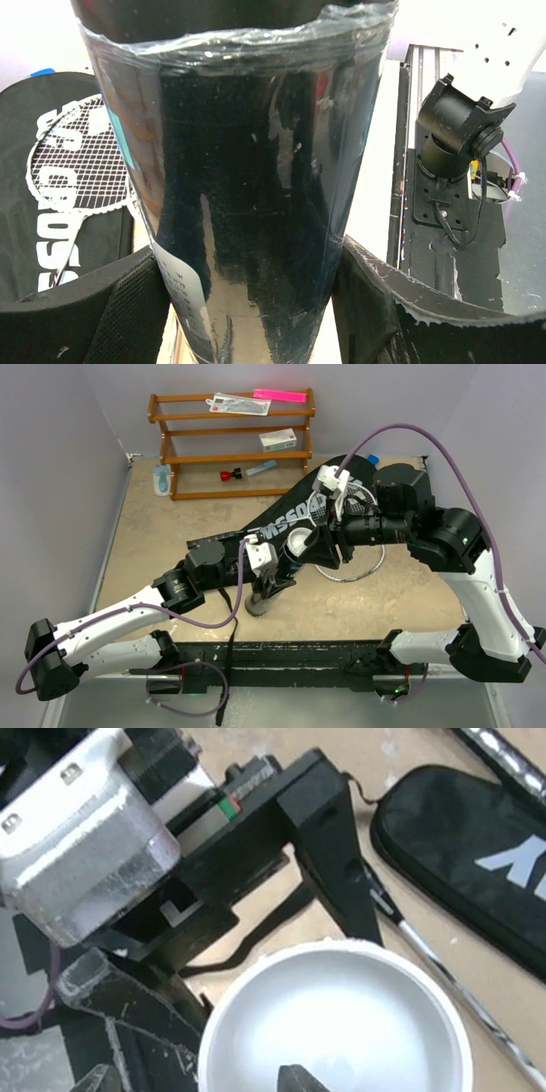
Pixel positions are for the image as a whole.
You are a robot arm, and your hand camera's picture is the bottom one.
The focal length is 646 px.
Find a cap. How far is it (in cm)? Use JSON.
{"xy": [336, 1057], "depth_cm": 16.5}
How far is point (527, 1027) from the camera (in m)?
0.510
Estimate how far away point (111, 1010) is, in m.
0.231
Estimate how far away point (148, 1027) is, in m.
0.248
